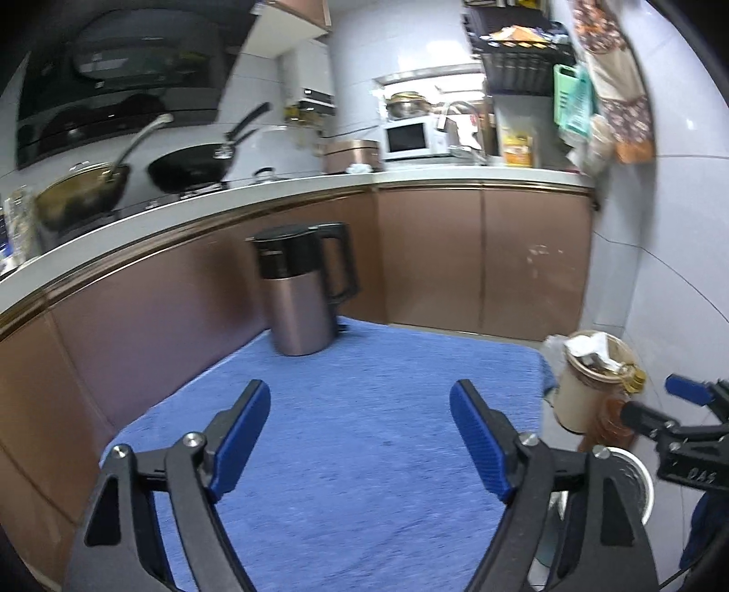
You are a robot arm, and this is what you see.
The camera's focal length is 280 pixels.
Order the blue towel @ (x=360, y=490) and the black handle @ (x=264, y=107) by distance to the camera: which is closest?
the blue towel
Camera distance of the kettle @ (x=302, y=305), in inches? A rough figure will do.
20in
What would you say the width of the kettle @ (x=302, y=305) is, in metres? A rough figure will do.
0.18m
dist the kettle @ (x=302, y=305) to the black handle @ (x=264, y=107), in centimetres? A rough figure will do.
53cm
